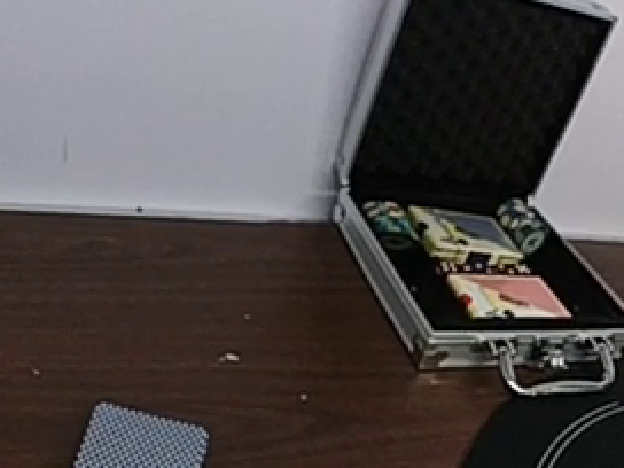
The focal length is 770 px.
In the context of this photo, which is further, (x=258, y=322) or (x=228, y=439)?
(x=258, y=322)

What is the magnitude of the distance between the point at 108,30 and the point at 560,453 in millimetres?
452

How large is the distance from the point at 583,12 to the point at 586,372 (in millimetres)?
305

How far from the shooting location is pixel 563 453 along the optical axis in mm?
479

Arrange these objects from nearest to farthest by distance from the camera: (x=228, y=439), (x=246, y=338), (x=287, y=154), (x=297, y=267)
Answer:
(x=228, y=439), (x=246, y=338), (x=297, y=267), (x=287, y=154)

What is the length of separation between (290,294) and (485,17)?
27.1cm

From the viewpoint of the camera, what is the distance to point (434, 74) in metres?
0.627

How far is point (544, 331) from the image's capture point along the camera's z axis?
1.796 ft

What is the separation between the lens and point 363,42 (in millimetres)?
640

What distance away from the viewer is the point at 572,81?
667mm

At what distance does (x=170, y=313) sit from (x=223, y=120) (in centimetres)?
18.8

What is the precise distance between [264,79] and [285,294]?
183 mm

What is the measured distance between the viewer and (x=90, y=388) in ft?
1.457

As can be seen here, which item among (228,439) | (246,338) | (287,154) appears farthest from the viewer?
(287,154)

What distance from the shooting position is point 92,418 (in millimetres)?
401

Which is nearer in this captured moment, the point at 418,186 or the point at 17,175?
the point at 17,175

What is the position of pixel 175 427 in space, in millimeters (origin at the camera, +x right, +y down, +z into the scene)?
(-77, 105, 413)

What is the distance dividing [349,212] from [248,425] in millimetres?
255

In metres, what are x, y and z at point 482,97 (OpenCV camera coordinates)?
(0.147, -0.120, 0.654)

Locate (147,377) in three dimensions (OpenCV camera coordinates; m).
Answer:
(-0.102, 0.087, 0.466)

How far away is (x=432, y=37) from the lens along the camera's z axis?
1.974 feet

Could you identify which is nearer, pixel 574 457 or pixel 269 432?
pixel 269 432

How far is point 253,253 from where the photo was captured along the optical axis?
2.013 ft
